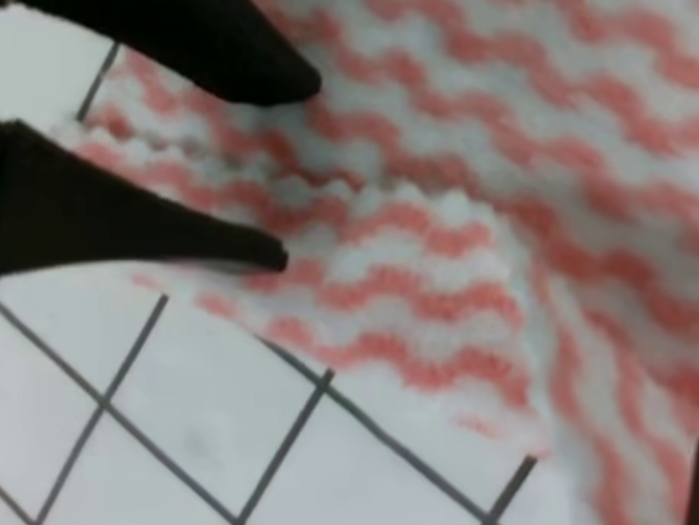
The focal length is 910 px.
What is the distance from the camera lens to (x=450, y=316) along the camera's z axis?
0.190m

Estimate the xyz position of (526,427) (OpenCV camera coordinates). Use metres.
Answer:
(0.036, 0.033, 0.183)

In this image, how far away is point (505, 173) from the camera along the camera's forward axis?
187 millimetres

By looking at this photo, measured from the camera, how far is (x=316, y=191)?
0.207m

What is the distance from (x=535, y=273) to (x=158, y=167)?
98 millimetres

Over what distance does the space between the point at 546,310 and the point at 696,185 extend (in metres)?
0.037

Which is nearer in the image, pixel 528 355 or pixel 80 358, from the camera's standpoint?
pixel 528 355

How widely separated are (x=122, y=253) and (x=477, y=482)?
86mm

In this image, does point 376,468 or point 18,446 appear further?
point 18,446

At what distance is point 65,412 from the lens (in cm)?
24.1

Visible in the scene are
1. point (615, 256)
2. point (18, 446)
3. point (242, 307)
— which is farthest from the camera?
point (18, 446)

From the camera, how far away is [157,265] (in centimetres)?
22.4

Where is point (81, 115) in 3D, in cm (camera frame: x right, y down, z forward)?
(-6.9, -3.8, 24.2)

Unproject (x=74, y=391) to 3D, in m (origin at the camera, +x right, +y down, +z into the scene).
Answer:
(-0.071, 0.033, 0.240)

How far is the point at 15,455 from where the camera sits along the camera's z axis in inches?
9.76

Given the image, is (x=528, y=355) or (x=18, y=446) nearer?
(x=528, y=355)

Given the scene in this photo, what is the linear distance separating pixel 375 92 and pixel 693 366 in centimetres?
8.8

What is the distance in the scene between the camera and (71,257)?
0.489 feet

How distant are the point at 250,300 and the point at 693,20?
0.365 ft

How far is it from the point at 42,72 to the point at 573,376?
0.162 m

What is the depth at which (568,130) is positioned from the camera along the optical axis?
182 millimetres

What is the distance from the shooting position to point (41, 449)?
0.244 m

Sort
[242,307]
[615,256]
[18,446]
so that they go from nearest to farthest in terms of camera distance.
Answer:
[615,256], [242,307], [18,446]
